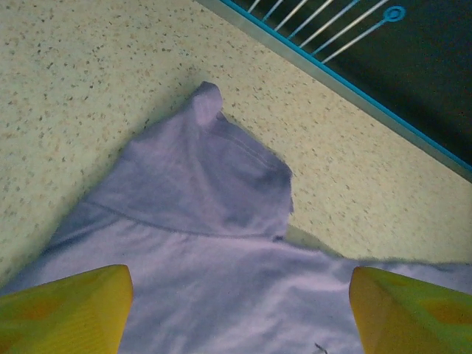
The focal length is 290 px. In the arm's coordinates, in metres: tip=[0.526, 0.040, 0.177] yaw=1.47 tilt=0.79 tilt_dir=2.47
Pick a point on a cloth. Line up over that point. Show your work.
Cloth: pixel (190, 209)
Spot straight below the gripper: (147, 247)
Gap right in the picture ≈ 0.035 m
Gap up in the picture ≈ 0.031 m
Picture right, in the arm's axes = (cos(yaw), sin(yaw)) = (cos(1.47), sin(1.47)) = (0.101, 0.995)
Picture up, in the arm's axes = (-sin(yaw), cos(yaw)) = (-0.995, 0.101)
Move = gap right * picture right + gap up * picture up = 0.035 * (0.101, 0.995) + 0.031 * (-0.995, 0.101) = (-0.027, 0.038) m
New position = tip + move = (0.526, 0.040) + (-0.027, 0.038) = (0.499, 0.078) m
Length of the move = sqrt((-0.027)^2 + 0.038^2) = 0.047 m
Lined up before the move (within 0.02 m)? 0.047 >= 0.02, so no
